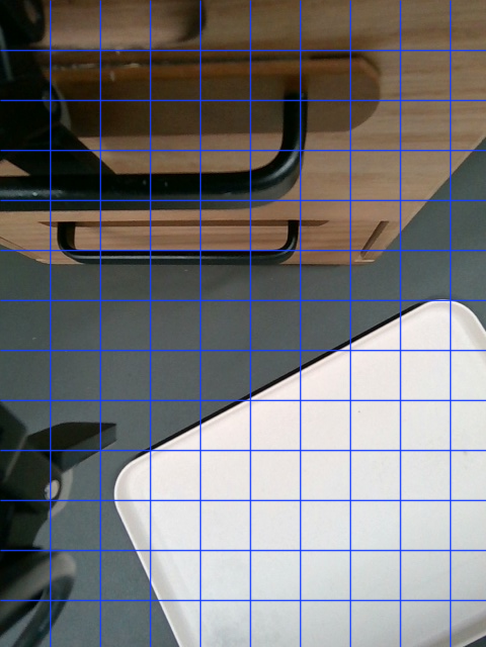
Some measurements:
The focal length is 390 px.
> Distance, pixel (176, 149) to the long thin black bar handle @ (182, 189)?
5.9 cm
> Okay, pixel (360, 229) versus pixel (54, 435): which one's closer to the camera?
pixel (54, 435)
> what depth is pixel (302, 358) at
37.6 cm
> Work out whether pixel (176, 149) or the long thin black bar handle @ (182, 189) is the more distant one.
pixel (176, 149)
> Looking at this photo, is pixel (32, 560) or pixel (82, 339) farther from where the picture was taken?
pixel (82, 339)
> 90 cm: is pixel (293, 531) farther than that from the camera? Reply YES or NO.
NO
